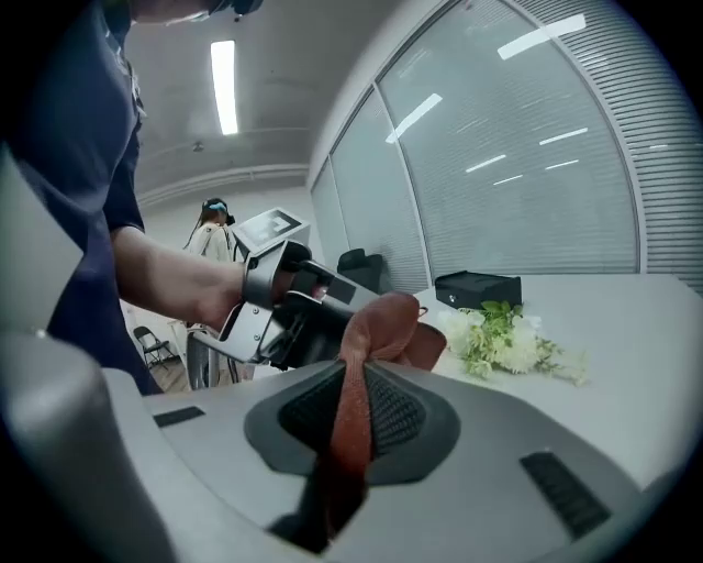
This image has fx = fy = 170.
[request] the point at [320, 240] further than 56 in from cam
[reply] yep
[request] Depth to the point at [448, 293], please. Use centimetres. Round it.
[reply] about 47 cm
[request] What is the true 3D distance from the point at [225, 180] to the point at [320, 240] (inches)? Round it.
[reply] about 80 in
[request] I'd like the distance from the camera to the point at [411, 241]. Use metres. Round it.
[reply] about 1.14 m
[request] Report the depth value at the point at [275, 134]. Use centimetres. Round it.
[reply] about 210 cm
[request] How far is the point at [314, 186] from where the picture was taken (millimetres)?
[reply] about 2654 mm
